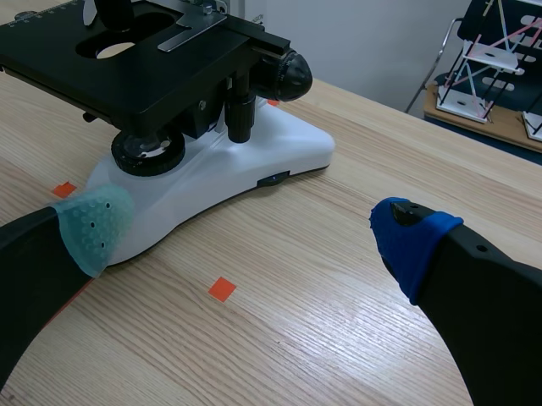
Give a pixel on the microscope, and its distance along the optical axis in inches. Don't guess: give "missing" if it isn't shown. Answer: (271, 152), 14 inches
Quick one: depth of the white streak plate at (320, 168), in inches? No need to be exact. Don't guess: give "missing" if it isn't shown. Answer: missing
